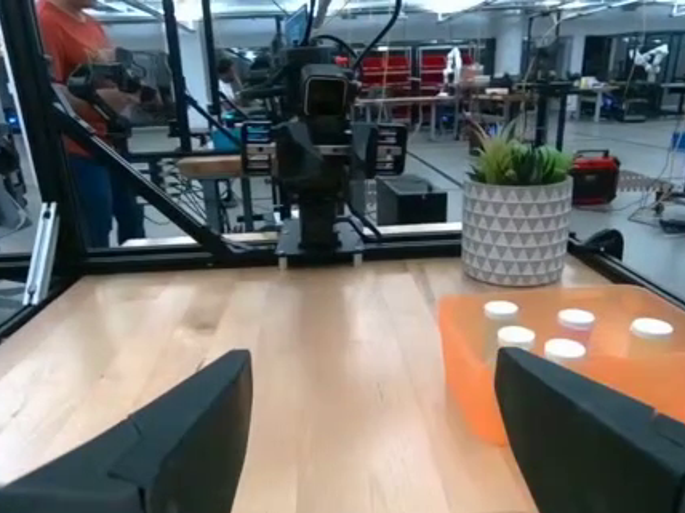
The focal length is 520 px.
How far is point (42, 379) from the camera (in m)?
0.490
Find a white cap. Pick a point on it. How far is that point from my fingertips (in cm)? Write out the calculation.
Where the fingertips would meet: pixel (386, 374), depth: about 10.9 cm
White cap: pixel (564, 350), depth: about 37.2 cm
Forward = object depth - fingertip depth = 37.2 - 10.9 = 26.3 cm
Right of the fingertips: about 15.3 cm
Down from the fingertips: about 2.8 cm
Distance = sqrt(forward^2 + right^2 + down^2) = sqrt(26.3^2 + 15.3^2 + 2.8^2) = 30.6 cm
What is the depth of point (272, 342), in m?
0.544
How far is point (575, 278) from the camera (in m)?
0.680
